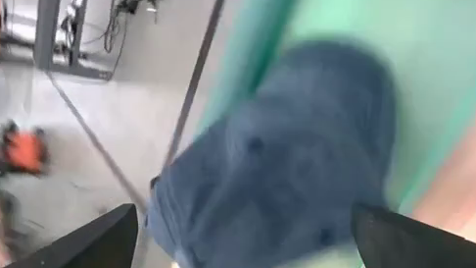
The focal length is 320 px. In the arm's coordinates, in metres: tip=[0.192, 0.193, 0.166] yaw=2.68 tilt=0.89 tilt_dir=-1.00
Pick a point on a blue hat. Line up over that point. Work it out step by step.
Blue hat: pixel (287, 164)
Where the gripper would land: (333, 201)
Error right in the image ≈ -0.016 m
Error up in the image ≈ 0.019 m
Image right, in the arm's axes = (cos(yaw), sin(yaw)) = (cos(2.68), sin(2.68)) = (-0.895, 0.445)
Image up, in the arm's axes = (-sin(yaw), cos(yaw)) = (-0.445, -0.895)
Move = error right × image right + error up × image up = -0.016 × (-0.895, 0.445) + 0.019 × (-0.445, -0.895) = (0.006, -0.024) m
Goal = tip + move = (0.192, 0.193) + (0.006, -0.024) = (0.198, 0.169) m
Distance to move = √(0.006² + (-0.024)²) = 0.025 m
Already lined up (within 0.02 m)? 0.025 ≥ 0.02, so no
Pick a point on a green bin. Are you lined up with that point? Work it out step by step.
Green bin: pixel (444, 67)
Where the gripper would land: (333, 201)
Error right in the image ≈ 0.030 m
Error up in the image ≈ 0.085 m
Image right, in the arm's axes = (cos(yaw), sin(yaw)) = (cos(2.68), sin(2.68)) = (-0.895, 0.445)
Image up, in the arm's axes = (-sin(yaw), cos(yaw)) = (-0.445, -0.895)
Move = error right × image right + error up × image up = 0.030 × (-0.895, 0.445) + 0.085 × (-0.445, -0.895) = (-0.065, -0.063) m
Goal = tip + move = (0.192, 0.193) + (-0.065, -0.063) = (0.127, 0.130) m
Distance to move = √((-0.065)² + (-0.063)²) = 0.091 m
Lined up (within 0.02 m)? 0.091 ≥ 0.02, so no
